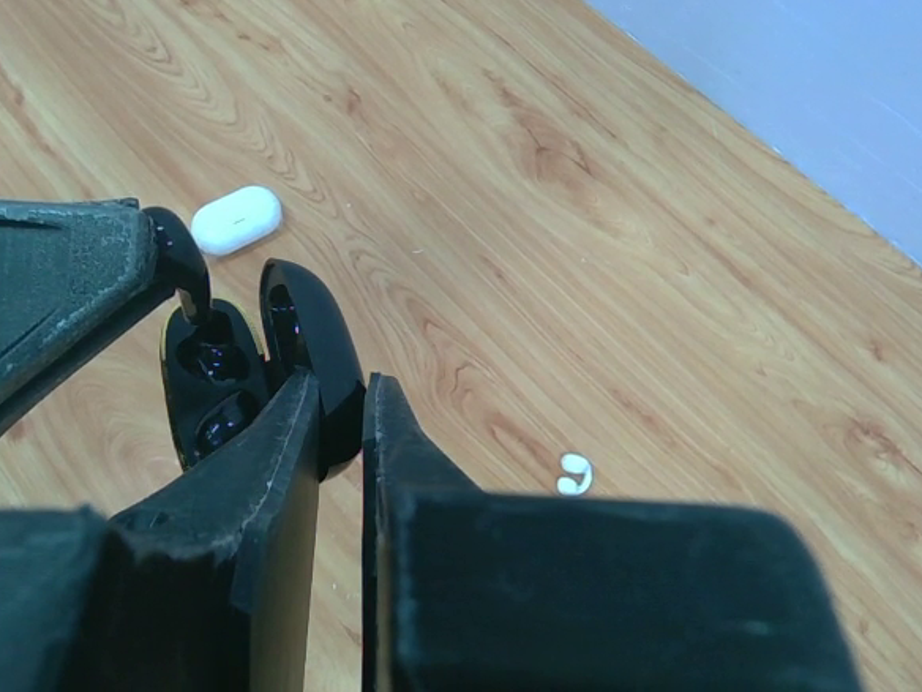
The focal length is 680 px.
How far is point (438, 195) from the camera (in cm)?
53.0
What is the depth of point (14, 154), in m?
0.526
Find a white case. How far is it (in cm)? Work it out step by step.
Pixel: (234, 217)
Opposite edges: (225, 196), (250, 245)
Apparent span = √((250 − 225)² + (245 − 196)²) = 55 px
Physical span ≈ 4.0 cm
Depth = focal length × physical span / apparent span = 680 × 4.0 / 55 = 49.5 cm
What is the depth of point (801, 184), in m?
0.551
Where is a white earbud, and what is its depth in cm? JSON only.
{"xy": [580, 474], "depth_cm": 44.7}
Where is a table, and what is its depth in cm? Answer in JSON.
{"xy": [648, 250], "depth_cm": 52.0}
